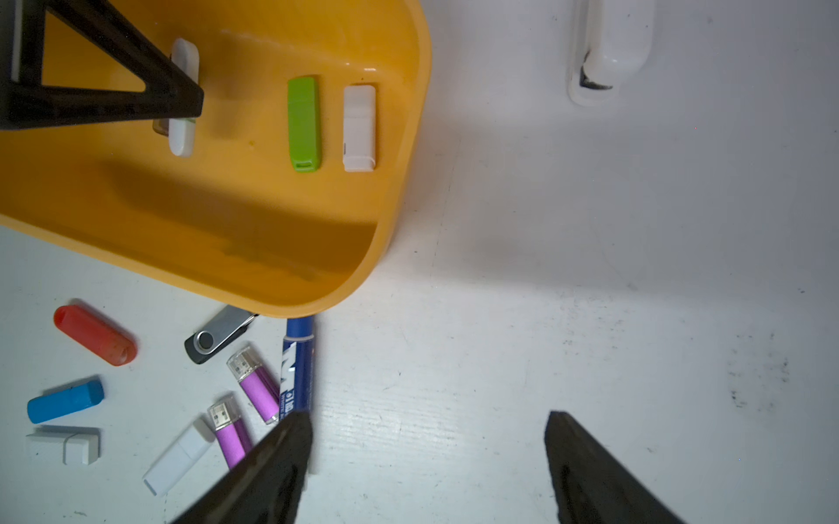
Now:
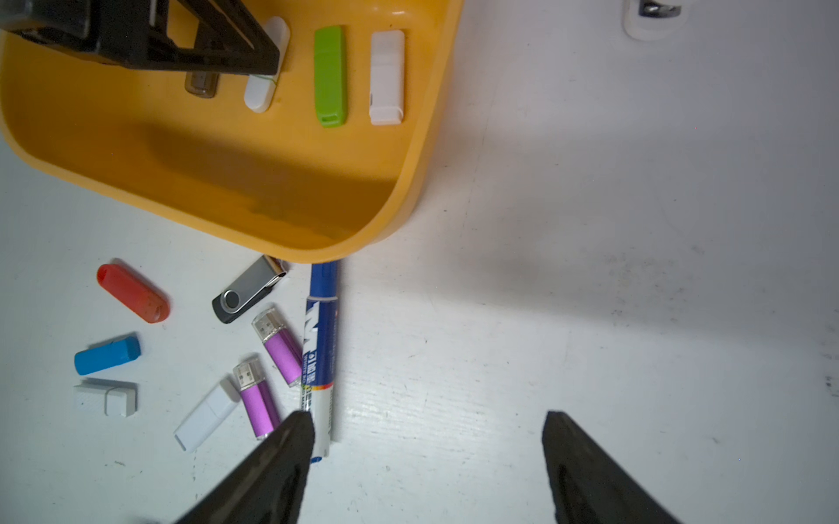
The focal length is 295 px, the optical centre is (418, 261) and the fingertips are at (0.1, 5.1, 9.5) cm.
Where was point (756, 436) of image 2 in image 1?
[681, 445]
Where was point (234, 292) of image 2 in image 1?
[207, 333]
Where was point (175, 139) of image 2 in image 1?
[142, 179]
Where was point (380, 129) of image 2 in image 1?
[354, 176]
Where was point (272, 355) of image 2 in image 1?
[248, 394]
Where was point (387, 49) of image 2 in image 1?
[359, 102]
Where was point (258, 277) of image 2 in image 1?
[234, 317]
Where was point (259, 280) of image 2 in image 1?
[234, 320]
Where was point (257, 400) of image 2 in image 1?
[233, 439]
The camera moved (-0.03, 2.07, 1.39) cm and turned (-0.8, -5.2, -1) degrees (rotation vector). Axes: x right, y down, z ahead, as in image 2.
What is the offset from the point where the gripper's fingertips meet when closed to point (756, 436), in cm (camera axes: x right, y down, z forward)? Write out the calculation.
In image 1: (681, 445)
Lens distortion: small
With the camera's turn undone = (681, 445) rotated by (0.8, 5.2, 1) degrees = (727, 461)
Disparity in x = 727 - 756 = -29 px
Pixels from centre = 727 - 418 = 309 px
Depth = (focal length * move right - pixels from centre * move ahead) / disparity = (295 * (-0.03) - 309 * 1.39) / (-29) = (-8.85 - 429.51) / (-29) = -438.36 / (-29) = 15.1 cm
Right of the camera ≈ 17.4 cm
Down from the camera ≈ 8.4 cm
Offset = (right, down, depth) - fingertips = (17.4, 8.4, 15.1) - (0.1, 5.1, 9.5) = (17.3, 3.3, 5.6) cm
If I closed now, would that point be between the fingertips? no
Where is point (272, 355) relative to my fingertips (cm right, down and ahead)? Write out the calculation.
In image 1: (248, 394)
Lens distortion: small, but non-square pixels can throw off triangulation
Estimated depth ≈ 19.2 cm
Right of the camera ≈ -9.5 cm
Down from the camera ≈ 5.8 cm
Offset = (right, down, depth) - fingertips = (-9.5, 5.8, 19.2) - (0.1, 5.1, 9.5) = (-9.6, 0.7, 9.7) cm
If I closed now, would that point be between the fingertips? no
